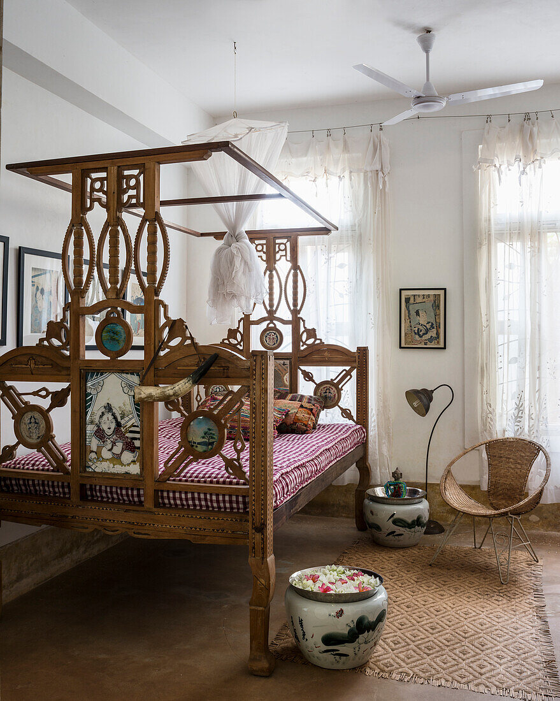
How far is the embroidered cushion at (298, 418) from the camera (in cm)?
497.9
